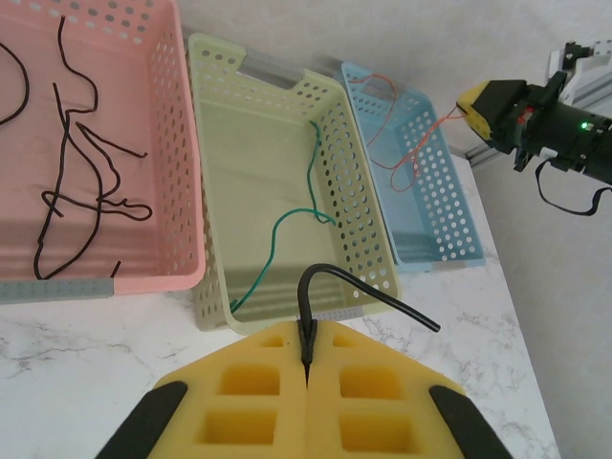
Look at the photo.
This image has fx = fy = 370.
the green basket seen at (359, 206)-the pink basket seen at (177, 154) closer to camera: the pink basket
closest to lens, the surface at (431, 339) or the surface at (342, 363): the surface at (342, 363)
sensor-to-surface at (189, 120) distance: 12.7 inches
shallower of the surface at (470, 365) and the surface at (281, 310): the surface at (281, 310)
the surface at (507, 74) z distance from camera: 24.5 inches
